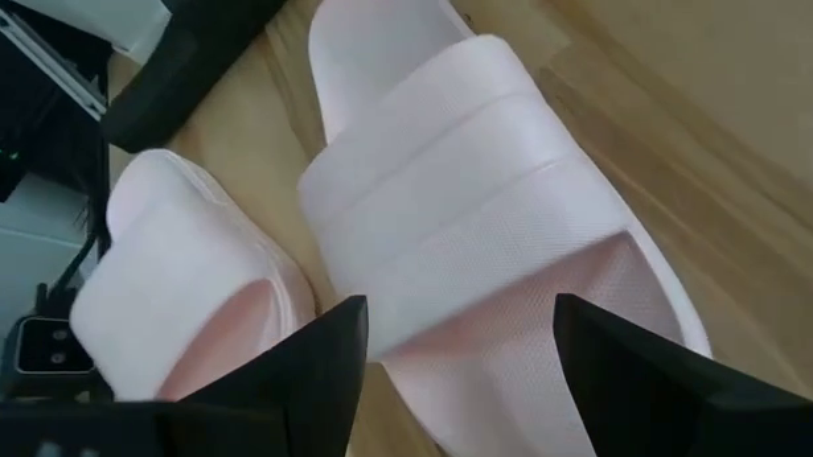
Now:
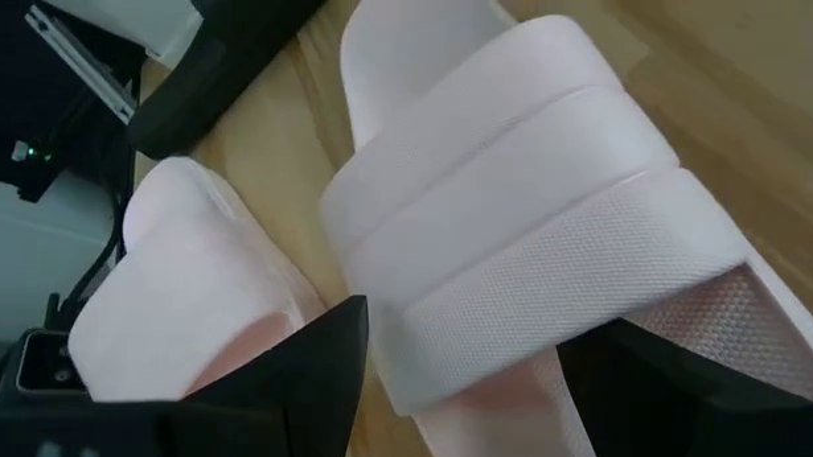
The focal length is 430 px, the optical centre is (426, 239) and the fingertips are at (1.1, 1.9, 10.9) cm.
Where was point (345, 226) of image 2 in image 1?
[320, 208]
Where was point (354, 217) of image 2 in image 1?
[327, 200]
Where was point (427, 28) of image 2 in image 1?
[385, 23]
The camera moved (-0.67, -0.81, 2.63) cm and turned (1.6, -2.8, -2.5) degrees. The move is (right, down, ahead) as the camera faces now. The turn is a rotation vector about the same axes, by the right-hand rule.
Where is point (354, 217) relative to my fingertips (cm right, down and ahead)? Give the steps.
Same point in image 1: (327, 200)
Lens distortion: small
Without the rotation = (327, 200) rotated by (-1.6, 2.8, 2.5) degrees = (351, 209)
Parallax in y = 209 - 217 = -8 px, too small to triangulate
Estimated depth ≈ 13.0 cm
Right of the camera = (x - centre x) × depth / focal length = (354 - 426) × 13.0 / 430 = -2.2 cm
Down from the camera = (y - centre y) × depth / focal length = (217 - 239) × 13.0 / 430 = -0.7 cm
Offset = (right, down, depth) - fingertips = (-2.2, -0.7, 13.0) - (1.1, 1.9, 10.9) = (-3.3, -2.6, 2.1) cm
Between the fingers? no
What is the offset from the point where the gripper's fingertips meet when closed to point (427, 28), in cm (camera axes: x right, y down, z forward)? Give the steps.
Same point in image 1: (385, 23)
Lens distortion: small, but there's too little parallax to triangulate reliably
Estimated depth ≈ 17.9 cm
Right of the camera = (x - centre x) × depth / focal length = (427 - 426) × 17.9 / 430 = 0.0 cm
Down from the camera = (y - centre y) × depth / focal length = (28 - 239) × 17.9 / 430 = -8.8 cm
Offset = (right, down, depth) - fingertips = (0.0, -8.8, 17.9) - (1.1, 1.9, 10.9) = (-1.1, -10.7, 7.0) cm
Between the fingers? no
